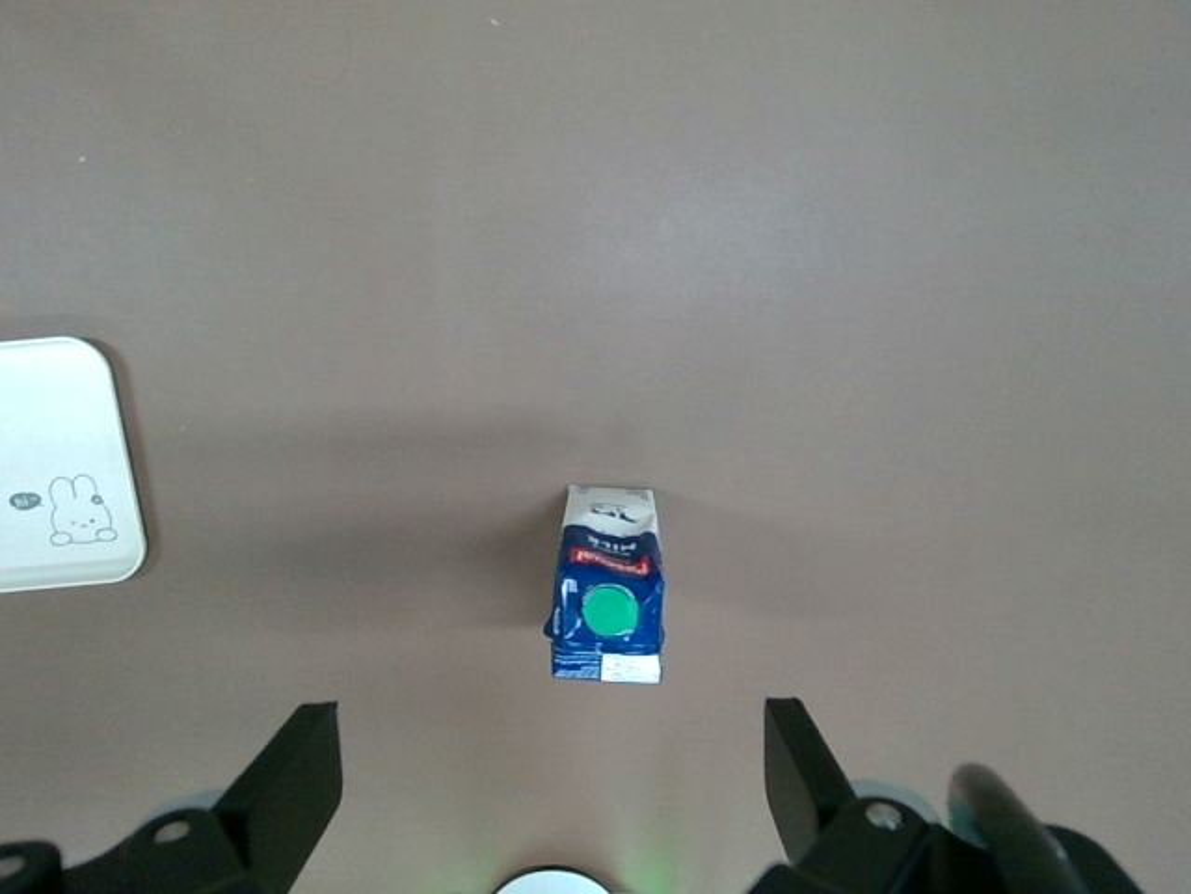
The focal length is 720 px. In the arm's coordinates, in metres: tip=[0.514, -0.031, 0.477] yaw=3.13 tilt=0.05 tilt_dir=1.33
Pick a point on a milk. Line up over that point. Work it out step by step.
Milk: at (607, 611)
Spot straight below the gripper: (588, 426)
Error right in the picture ≈ 0.014 m
Error up in the picture ≈ -0.091 m
Picture right, in the arm's axes = (cos(yaw), sin(yaw)) = (cos(3.13), sin(3.13)) = (-1.000, 0.012)
Picture up, in the arm's axes = (-sin(yaw), cos(yaw)) = (-0.012, -1.000)
Move = error right × picture right + error up × picture up = 0.014 × (-1.000, 0.012) + (-0.091) × (-0.012, -1.000) = (-0.013, 0.091) m
Target = tip + move = (0.514, -0.031) + (-0.013, 0.091) = (0.501, 0.060) m
Length of the move = √((-0.013)² + 0.091²) = 0.092 m
Lined up before the move (within 0.02 m)? 0.092 ≥ 0.02, so no
